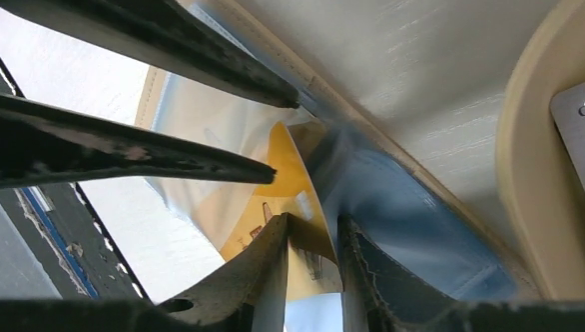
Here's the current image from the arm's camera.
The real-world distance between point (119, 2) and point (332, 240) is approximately 4in.
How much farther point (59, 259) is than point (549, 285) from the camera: 9in.
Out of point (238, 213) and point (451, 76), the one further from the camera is point (238, 213).
